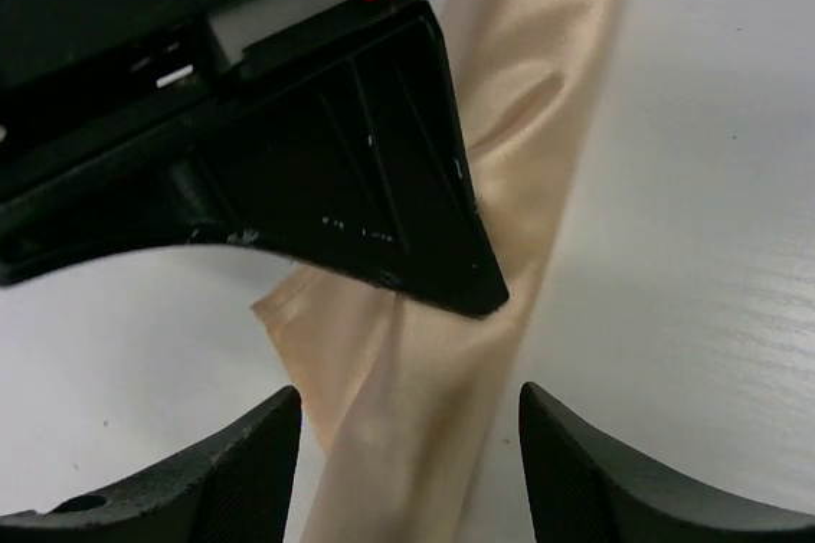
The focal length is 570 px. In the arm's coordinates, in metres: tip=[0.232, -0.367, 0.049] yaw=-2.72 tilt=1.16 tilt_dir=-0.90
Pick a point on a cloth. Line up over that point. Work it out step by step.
Cloth: at (401, 378)
Going straight down, the gripper lands at: (445, 403)
Offset right in the picture: about -0.012 m
Offset up in the picture: about 0.008 m
Picture right, in the arm's axes = (cos(yaw), sin(yaw)) = (cos(-2.72), sin(-2.72)) = (-0.912, -0.409)
Picture up, in the arm's axes = (-sin(yaw), cos(yaw)) = (0.409, -0.912)
Move = offset right * picture right + offset up * picture up = -0.012 * (-0.912, -0.409) + 0.008 * (0.409, -0.912) = (0.014, -0.002) m
Goal = tip + move = (0.232, -0.367) + (0.014, -0.002) = (0.246, -0.369) m
Distance to move = sqrt(0.014^2 + (-0.002)^2) = 0.014 m
Lined up already (within 0.02 m)? 0.014 < 0.02, so yes
